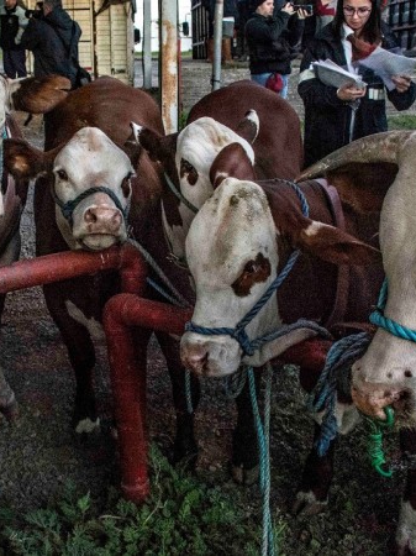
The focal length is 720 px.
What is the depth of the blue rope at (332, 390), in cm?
209.0
